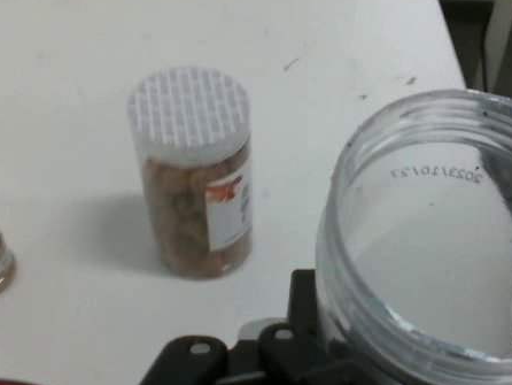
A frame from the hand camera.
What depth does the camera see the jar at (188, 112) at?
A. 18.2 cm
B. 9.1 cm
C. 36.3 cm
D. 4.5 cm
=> C
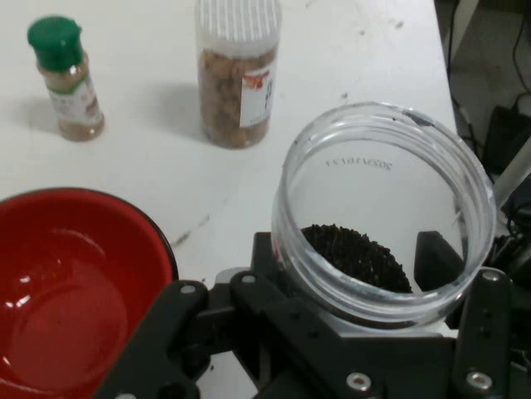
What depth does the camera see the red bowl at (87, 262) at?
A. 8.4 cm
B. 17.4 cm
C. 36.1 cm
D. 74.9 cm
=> C
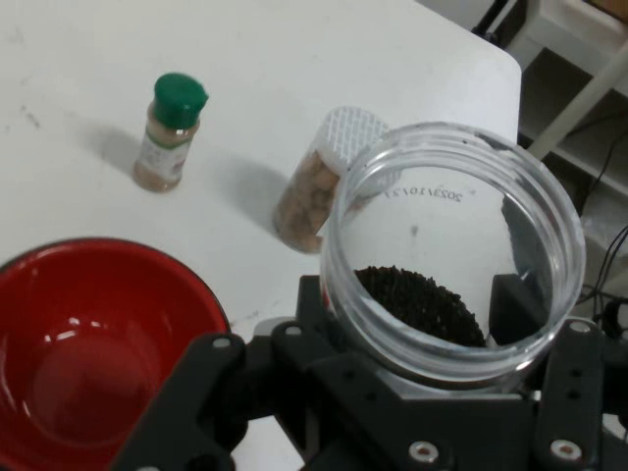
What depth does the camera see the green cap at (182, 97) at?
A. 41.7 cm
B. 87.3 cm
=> A
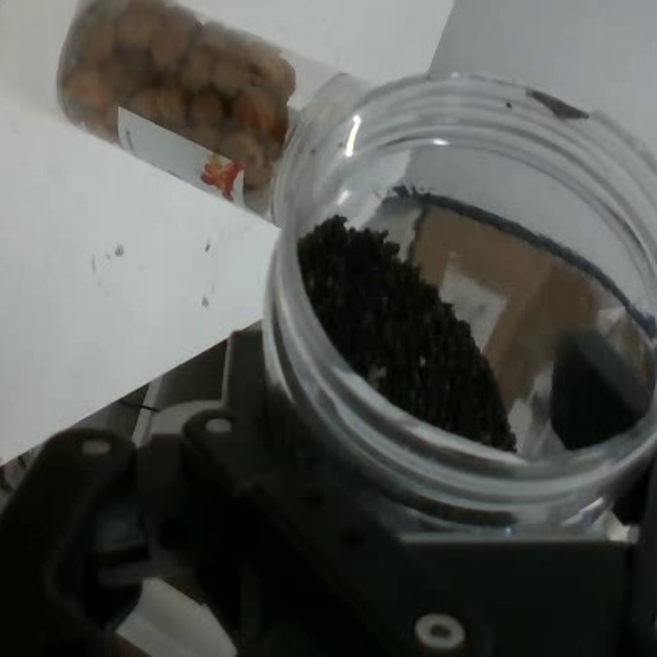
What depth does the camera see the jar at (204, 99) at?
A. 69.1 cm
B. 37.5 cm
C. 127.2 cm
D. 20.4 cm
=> B
